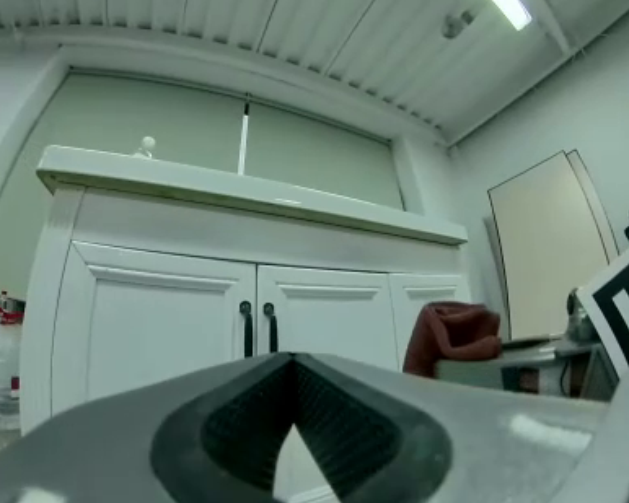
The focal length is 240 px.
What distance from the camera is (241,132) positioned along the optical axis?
1.87 meters

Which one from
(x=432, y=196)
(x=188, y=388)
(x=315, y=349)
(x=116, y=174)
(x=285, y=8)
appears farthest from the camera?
(x=432, y=196)

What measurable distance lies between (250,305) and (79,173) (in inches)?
13.30

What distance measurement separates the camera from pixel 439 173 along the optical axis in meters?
2.69

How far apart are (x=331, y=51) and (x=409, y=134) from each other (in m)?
1.34

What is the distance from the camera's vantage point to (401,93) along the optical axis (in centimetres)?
237.8

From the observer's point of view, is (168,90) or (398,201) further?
(398,201)

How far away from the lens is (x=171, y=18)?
1.36 metres

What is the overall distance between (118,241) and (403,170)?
108.26 inches

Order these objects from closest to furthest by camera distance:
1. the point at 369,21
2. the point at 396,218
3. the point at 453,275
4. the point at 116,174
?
the point at 116,174 → the point at 396,218 → the point at 453,275 → the point at 369,21

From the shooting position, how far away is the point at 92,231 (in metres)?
0.28

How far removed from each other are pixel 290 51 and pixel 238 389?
2.61 meters

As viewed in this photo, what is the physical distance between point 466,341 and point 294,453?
13.23 inches

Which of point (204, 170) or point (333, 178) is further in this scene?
point (333, 178)

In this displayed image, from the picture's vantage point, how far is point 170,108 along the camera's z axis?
63.89 inches

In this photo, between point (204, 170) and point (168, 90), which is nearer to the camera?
point (204, 170)

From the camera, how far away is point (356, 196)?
2.25 metres

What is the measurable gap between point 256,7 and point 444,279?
2.35m

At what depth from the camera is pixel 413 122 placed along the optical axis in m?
2.61

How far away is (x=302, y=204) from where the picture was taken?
0.44 m

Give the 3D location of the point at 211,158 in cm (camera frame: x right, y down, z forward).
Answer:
(-78.0, -70.5, 167.7)

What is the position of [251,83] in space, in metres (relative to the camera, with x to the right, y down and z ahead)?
(-0.555, -1.554, 1.919)

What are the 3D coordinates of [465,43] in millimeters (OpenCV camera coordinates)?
(1519, -1953, 1725)
